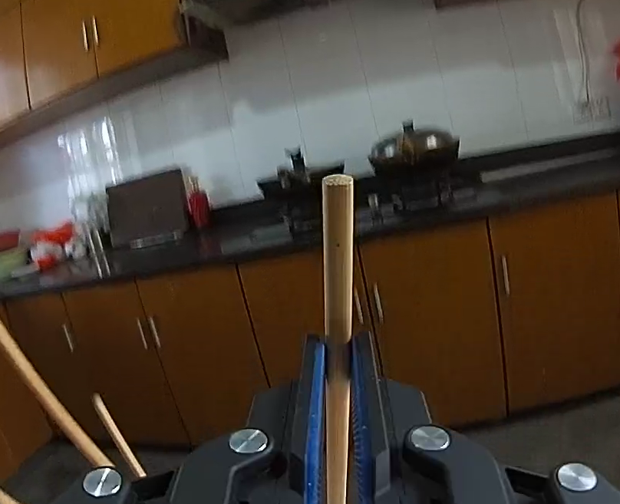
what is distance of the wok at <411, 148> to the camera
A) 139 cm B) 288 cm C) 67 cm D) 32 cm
A
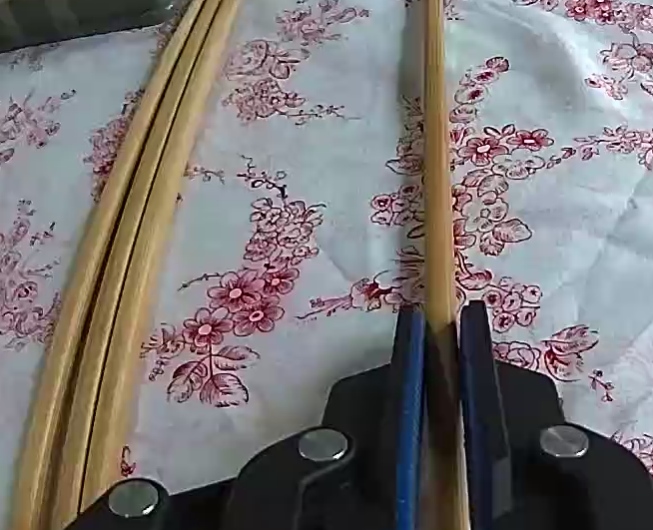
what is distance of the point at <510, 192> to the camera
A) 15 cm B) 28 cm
A
